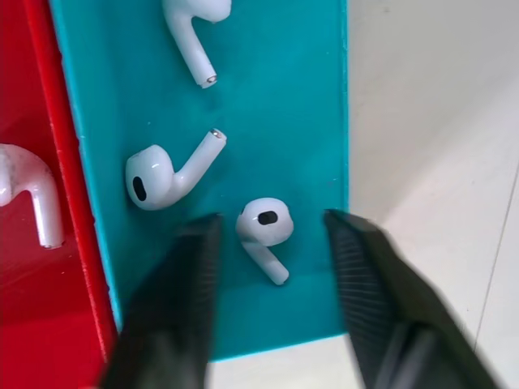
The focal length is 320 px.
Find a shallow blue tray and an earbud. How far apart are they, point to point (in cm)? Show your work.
Shallow blue tray: at (278, 101), depth ≈ 10.2 cm
Earbud: at (263, 224), depth ≈ 10.6 cm
Difference in the image plane ≈ 4.0 cm
Depth difference = 10.6 − 10.2 = 0.4 cm
Total distance = √(difference in the image plane² + depth difference²) = √(4.0² + 0.4²) = 4.0 cm
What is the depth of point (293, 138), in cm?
10.6
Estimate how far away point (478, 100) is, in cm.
12.2
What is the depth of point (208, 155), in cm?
9.7
